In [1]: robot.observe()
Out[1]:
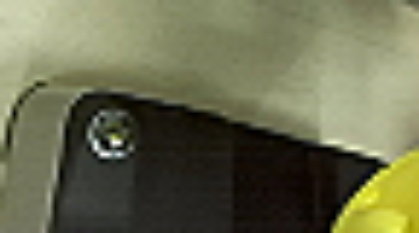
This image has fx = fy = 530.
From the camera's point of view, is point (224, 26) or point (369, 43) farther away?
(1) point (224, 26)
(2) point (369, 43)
2
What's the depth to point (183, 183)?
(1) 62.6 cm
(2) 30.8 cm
1
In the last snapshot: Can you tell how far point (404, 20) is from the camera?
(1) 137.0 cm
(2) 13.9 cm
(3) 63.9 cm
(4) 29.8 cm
1
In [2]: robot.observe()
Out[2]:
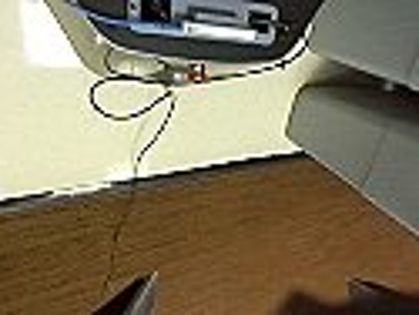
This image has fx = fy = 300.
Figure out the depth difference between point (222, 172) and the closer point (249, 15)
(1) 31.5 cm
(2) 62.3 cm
2
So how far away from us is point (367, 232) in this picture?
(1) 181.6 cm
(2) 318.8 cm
1
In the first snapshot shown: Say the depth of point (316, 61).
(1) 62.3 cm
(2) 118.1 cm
2
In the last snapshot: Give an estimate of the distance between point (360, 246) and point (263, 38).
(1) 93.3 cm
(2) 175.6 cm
2
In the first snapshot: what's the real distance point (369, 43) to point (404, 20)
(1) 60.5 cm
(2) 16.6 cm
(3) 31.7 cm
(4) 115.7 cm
2
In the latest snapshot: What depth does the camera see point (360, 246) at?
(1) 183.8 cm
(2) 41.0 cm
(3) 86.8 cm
1
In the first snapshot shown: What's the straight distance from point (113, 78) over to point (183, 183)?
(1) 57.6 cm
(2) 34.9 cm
2
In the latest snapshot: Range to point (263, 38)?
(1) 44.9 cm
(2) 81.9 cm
1
